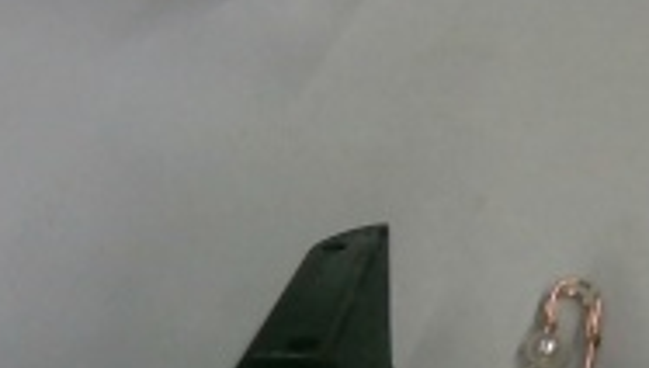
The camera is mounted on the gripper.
Q1. How far off is the spot at pixel 359,185 from whoever took this picture (cm)? A rough figure will do. Don't use digits.
A1. Fourteen centimetres

Q2. How far off is the spot at pixel 241,248 from whoever took this picture (cm)? A rough figure will do. Don't use digits.
A2. Thirteen centimetres

Q3. How far off is the spot at pixel 640,258 from whoever took this picture (cm)? A rough figure will do. Don't use digits.
A3. Thirteen centimetres

Q4. How far off is the spot at pixel 15,328 from whoever took this picture (cm)? A rough figure will do. Don't use digits.
A4. Thirteen centimetres

